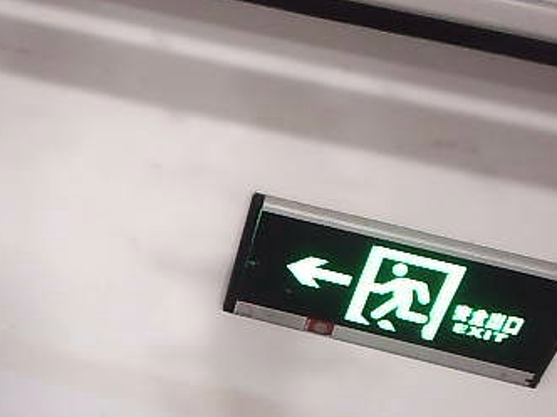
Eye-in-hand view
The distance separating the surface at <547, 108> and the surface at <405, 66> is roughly 0.132m.
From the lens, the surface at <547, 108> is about 0.720m away.
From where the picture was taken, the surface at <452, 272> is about 0.806m away.
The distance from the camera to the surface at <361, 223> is 0.782m.
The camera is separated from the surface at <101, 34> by 0.691m.
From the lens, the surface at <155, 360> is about 0.886m away.
